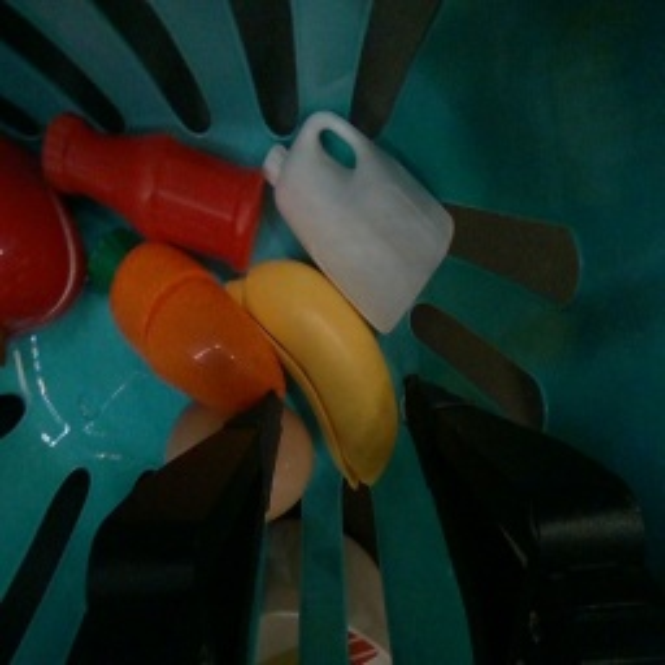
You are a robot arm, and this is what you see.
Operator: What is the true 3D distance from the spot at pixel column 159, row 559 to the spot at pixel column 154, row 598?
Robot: That's roughly 0.5 cm.
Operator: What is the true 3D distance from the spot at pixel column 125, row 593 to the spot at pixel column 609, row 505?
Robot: That's roughly 8.5 cm.
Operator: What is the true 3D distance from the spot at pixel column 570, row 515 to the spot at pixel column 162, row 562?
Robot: That's roughly 7.1 cm.
